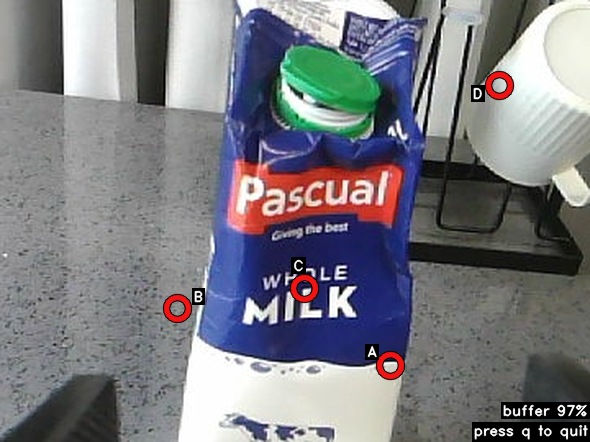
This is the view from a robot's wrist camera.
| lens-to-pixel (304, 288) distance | 24.0 cm |
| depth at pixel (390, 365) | 25.5 cm |
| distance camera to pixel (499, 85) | 47.1 cm |
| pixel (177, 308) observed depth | 44.3 cm |
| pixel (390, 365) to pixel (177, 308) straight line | 21.0 cm |
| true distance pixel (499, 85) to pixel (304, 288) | 27.8 cm |
